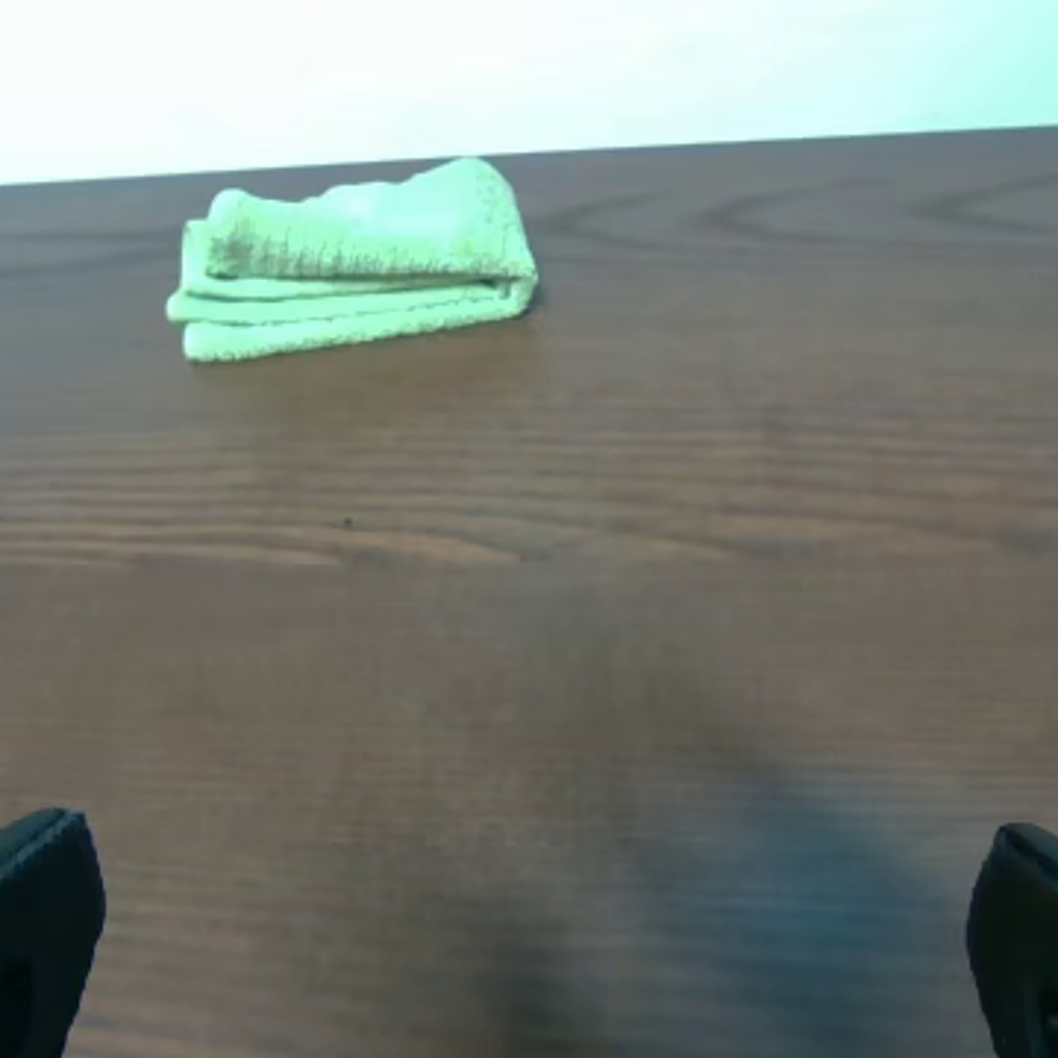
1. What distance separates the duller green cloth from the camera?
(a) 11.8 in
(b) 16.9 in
(b)
